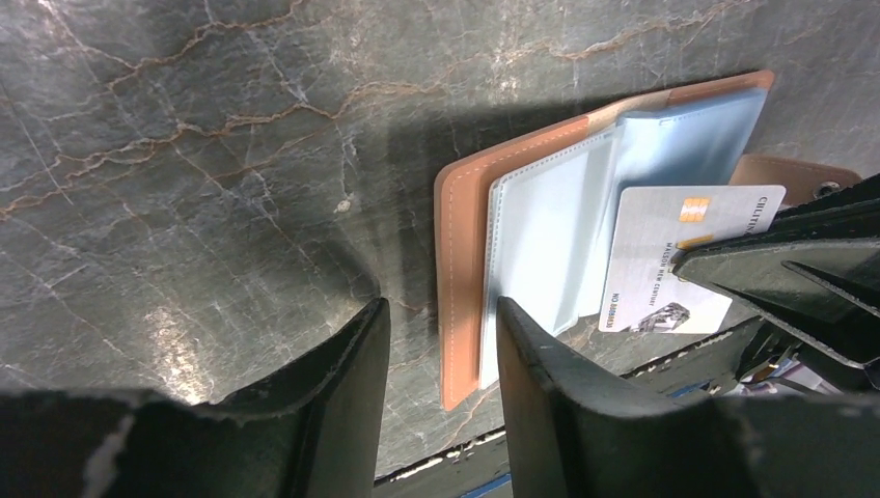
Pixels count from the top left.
Test item: indicate whether the pale VIP card is located left or right of the gripper. Answer in a sentence. For alignment with the pale VIP card, the direction of travel is right.
How far forward of the tool tip is the pale VIP card, along the tool axis (cm)? Answer in a sentence. Counting only the direction the gripper points, the pale VIP card is ahead of the jaw tips by 3.6 centimetres.
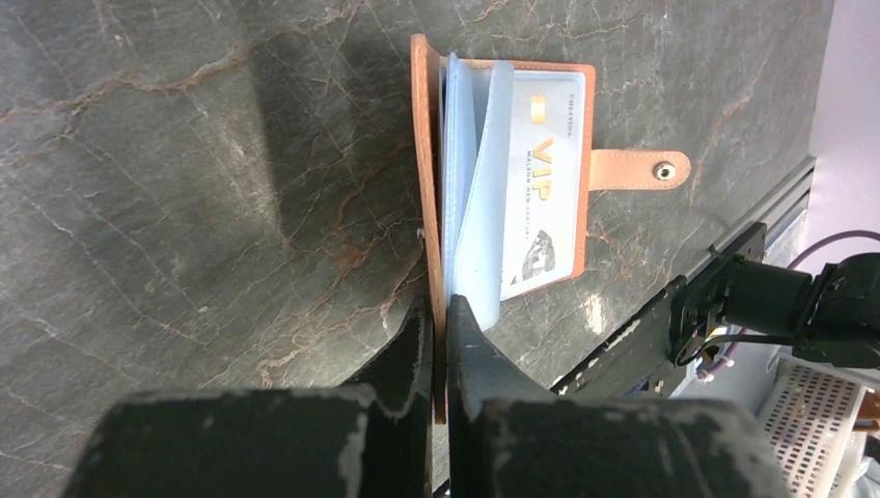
Test item: indicate whether the brown card holder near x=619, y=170 is located left or right of the gripper. Answer in a sentence. For alignment with the brown card holder, the direction of travel is right.
How far forward of the tool tip is the brown card holder, along the tool axis (cm)? Answer in a sentence. Counting only the direction the gripper points, the brown card holder is ahead of the jaw tips by 9.6 centimetres.
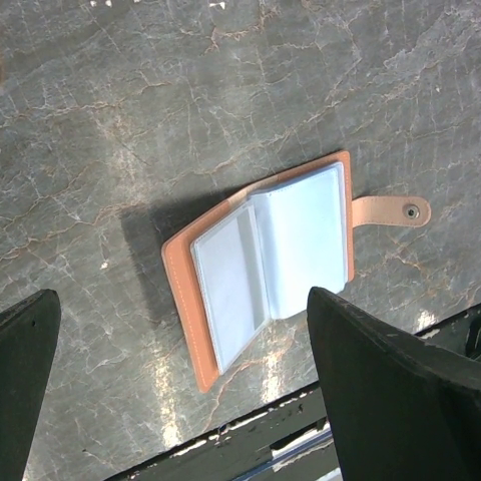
Test item: indicate whether the brown card holder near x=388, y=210 is located left or right of the gripper. Answer in a sentence. For alignment with the brown card holder, the direction of travel is right.
How far forward of the tool tip is the brown card holder, along the tool axis (cm)? Answer in a sentence. Counting only the direction the gripper points, the brown card holder is ahead of the jaw tips by 12.9 centimetres.
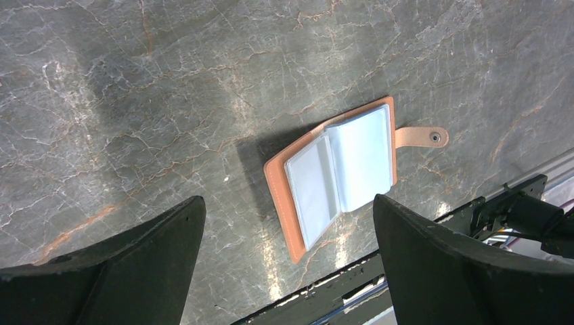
Test item: indicate whether the brown card holder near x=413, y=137 is located left or right of the gripper. Answer in a sentence. For alignment with the brown card holder, the direction of travel is right.
How far forward of the tool tip is the brown card holder, along the tool axis (cm)? Answer in a sentence. Counting only the direction the gripper points, the brown card holder is ahead of the jaw tips by 13.5 centimetres.
